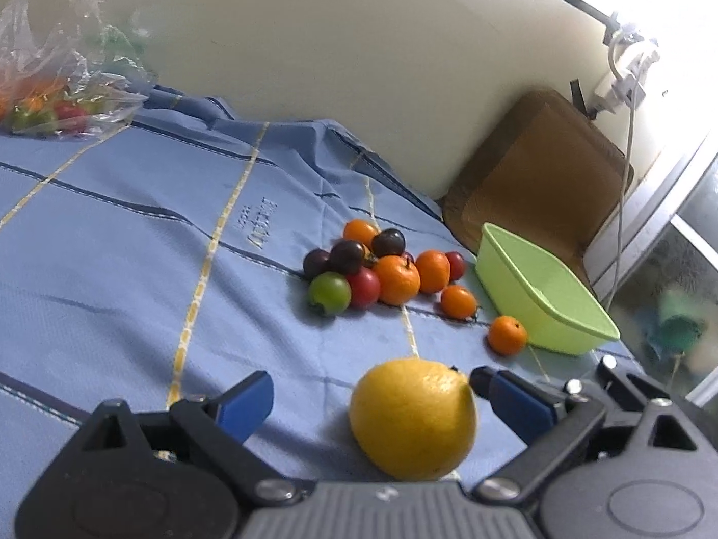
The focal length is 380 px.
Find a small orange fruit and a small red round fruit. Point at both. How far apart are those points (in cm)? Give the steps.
Small orange fruit: pixel (506, 334), depth ~ 32.0 cm
Small red round fruit: pixel (365, 283), depth ~ 26.7 cm
Offset across the image ~ 12.7 cm
Depth offset = 32.0 - 26.7 = 5.3 cm
Straight-line distance = sqrt(offset across the image**2 + depth offset**2) = sqrt(12.7**2 + 5.3**2) = 13.8 cm
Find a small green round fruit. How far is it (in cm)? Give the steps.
Position in the image: (330, 292)
Edge pixels: (308, 293), (351, 293)
Size in pixels = 351 - 308 = 43 px
Real size ~ 2.8 cm
Depth = focal length * real size / size in pixels = 380 * 2.8 / 43 = 24.7 cm
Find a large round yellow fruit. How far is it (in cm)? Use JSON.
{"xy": [413, 412], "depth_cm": 14.9}
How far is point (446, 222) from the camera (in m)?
0.561
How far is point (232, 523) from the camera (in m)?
0.046
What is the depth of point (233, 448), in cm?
7.1
